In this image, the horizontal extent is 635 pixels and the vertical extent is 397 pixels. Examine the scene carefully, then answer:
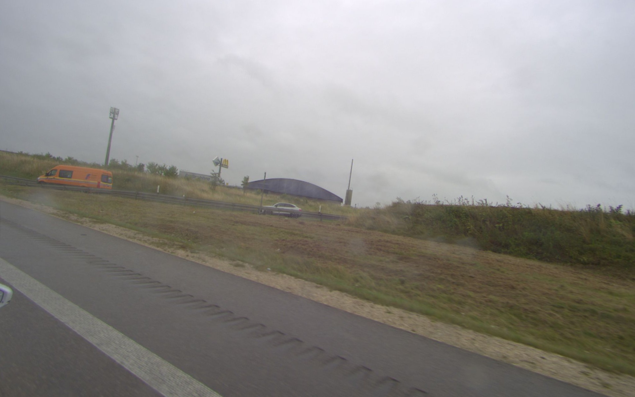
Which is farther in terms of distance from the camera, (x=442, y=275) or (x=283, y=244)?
(x=283, y=244)

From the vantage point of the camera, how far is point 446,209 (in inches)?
947

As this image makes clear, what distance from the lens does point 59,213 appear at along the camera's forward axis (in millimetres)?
12515

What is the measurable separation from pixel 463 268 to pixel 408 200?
771 inches

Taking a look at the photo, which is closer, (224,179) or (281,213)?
(281,213)

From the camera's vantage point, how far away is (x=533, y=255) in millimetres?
19084

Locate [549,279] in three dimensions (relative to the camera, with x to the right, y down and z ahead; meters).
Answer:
(7.29, 2.20, 10.32)

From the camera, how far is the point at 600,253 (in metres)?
18.5

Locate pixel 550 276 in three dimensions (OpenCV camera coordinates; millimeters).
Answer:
(8456, 2403, 11897)

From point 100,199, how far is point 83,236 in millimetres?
15790

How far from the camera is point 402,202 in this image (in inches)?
1066

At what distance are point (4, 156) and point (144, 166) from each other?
2063 centimetres

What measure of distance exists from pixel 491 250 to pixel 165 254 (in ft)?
62.6

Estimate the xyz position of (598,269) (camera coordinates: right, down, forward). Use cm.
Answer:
(1520, 326, 1775)

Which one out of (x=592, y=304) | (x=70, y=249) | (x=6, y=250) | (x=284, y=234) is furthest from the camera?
(x=284, y=234)

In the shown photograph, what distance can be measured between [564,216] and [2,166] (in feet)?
219

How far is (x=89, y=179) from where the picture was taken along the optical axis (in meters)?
32.2

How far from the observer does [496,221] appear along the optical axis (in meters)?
22.2

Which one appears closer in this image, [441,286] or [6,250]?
[6,250]

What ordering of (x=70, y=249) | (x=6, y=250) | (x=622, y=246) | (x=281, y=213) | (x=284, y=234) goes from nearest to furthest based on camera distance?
(x=6, y=250) → (x=70, y=249) → (x=284, y=234) → (x=622, y=246) → (x=281, y=213)

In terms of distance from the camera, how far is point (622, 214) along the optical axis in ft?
67.8

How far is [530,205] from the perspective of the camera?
2280cm

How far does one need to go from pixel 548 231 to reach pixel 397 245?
1186cm
